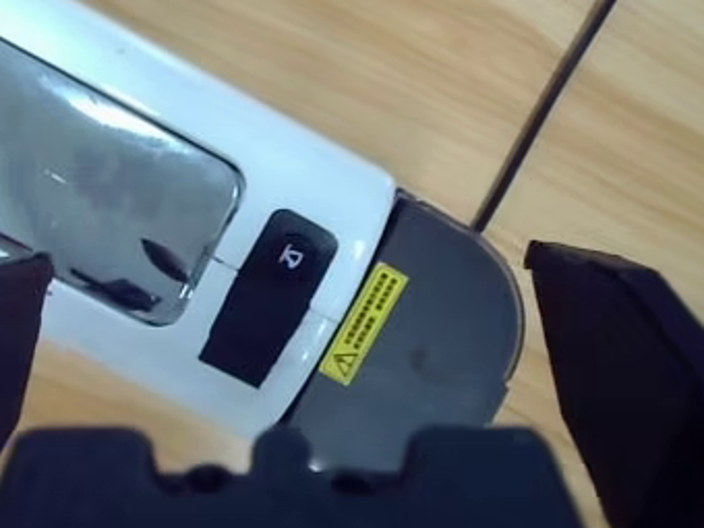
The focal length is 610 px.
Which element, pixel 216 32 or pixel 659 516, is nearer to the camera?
pixel 659 516

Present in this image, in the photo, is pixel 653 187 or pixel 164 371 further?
pixel 653 187

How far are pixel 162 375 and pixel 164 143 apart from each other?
65 mm

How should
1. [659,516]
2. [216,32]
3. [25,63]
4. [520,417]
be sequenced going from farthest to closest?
[520,417], [216,32], [25,63], [659,516]

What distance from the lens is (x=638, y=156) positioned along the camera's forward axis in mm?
414

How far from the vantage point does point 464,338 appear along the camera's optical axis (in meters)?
0.226

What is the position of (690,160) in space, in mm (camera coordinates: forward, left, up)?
(419, -213, 65)

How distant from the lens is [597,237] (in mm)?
412

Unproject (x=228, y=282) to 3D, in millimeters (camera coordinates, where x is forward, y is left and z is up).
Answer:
(163, 33, -5)

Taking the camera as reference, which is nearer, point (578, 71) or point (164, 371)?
point (164, 371)

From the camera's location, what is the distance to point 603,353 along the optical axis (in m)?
0.102

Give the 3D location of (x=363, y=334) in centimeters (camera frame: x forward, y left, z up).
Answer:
(22.1, -0.4, -2.5)

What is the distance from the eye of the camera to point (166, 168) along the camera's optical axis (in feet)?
0.527

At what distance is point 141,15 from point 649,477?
14.82 inches

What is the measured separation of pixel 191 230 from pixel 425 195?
0.832 ft

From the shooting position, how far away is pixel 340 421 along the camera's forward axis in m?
0.220

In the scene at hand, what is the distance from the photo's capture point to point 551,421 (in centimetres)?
40.9

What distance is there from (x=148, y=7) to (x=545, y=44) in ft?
0.810

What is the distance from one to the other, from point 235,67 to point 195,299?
0.839ft

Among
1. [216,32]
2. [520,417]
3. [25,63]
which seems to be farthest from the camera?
[520,417]

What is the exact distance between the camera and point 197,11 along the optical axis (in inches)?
14.80

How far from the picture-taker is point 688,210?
41.9cm

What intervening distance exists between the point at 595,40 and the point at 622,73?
0.027m
